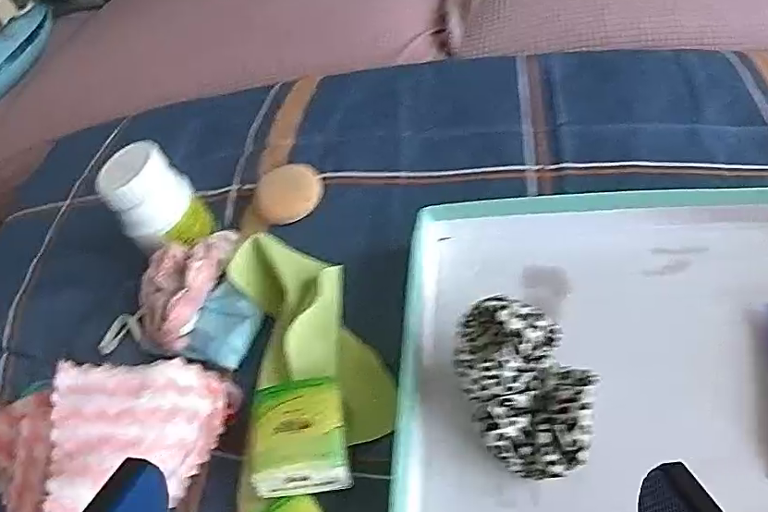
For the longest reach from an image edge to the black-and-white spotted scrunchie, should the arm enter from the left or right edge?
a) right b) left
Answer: b
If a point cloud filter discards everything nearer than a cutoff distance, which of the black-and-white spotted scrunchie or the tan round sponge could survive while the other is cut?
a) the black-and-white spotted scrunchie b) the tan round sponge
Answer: b
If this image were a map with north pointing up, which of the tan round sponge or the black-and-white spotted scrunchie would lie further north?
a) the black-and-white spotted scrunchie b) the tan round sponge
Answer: b
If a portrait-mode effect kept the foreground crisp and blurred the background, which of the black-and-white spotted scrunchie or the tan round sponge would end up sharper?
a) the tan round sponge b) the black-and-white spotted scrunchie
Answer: b
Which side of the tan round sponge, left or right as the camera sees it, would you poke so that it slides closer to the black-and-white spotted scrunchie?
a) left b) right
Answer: a
